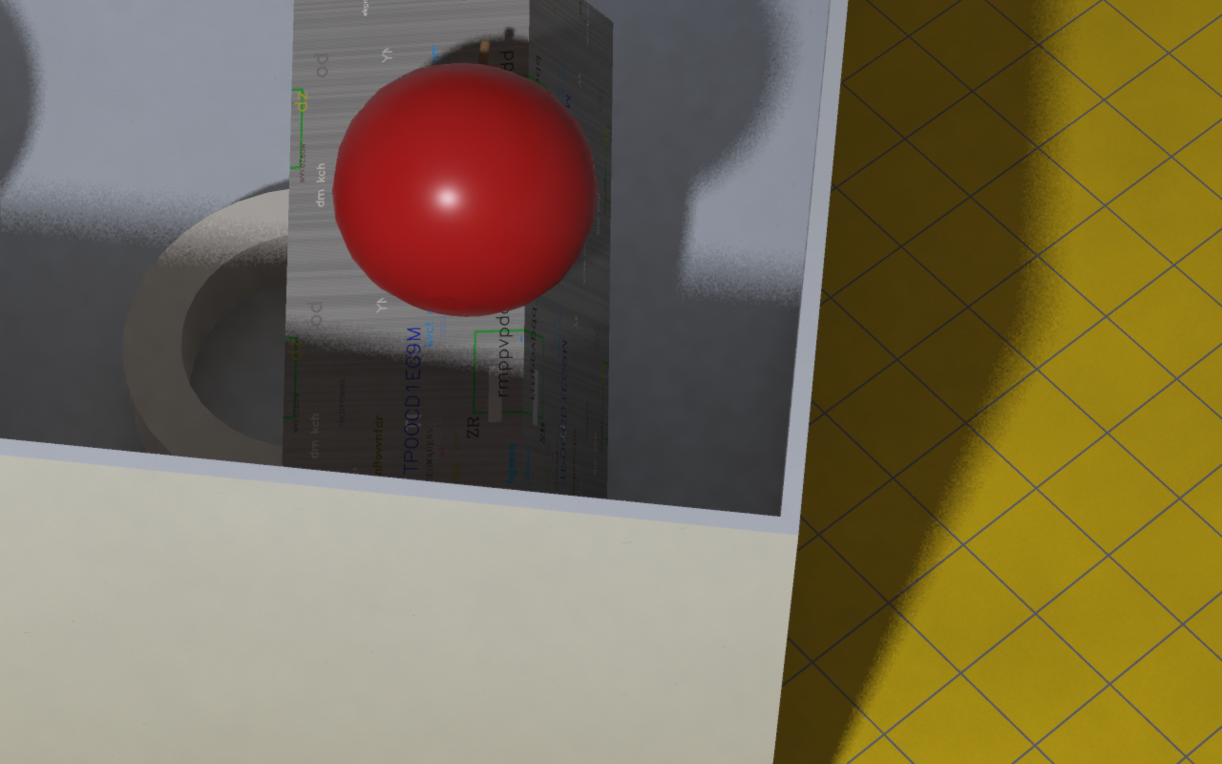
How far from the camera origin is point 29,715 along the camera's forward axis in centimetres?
75.5

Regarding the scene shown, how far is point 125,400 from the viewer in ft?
3.004

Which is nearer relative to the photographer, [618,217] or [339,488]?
[339,488]

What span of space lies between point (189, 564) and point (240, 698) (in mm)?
64

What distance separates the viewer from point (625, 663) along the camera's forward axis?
0.697m

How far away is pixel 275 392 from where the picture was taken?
0.918 meters

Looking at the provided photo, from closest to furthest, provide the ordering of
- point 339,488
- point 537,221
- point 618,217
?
1. point 339,488
2. point 537,221
3. point 618,217

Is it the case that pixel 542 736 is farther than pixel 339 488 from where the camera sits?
Yes

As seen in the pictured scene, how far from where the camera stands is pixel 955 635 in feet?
2.878

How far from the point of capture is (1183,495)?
2.963 ft

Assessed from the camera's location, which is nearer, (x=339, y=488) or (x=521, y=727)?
(x=339, y=488)

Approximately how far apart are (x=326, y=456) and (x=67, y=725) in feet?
0.312

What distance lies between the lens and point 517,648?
69.7 centimetres

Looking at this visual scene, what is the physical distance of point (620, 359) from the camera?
36.40 inches

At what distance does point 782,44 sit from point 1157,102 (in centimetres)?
12.1

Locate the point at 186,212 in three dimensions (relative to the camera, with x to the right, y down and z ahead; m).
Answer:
(-0.132, -0.053, 0.954)

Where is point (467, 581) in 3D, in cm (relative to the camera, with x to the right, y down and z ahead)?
(-3.1, 4.4, 67.3)

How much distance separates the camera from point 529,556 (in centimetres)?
66.1

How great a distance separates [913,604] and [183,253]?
24.0 centimetres

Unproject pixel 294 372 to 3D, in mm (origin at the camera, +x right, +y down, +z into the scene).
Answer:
(-82, -2, 796)

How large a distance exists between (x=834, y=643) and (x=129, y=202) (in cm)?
26.3

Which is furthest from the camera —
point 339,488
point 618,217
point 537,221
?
point 618,217

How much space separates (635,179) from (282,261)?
11.5 centimetres
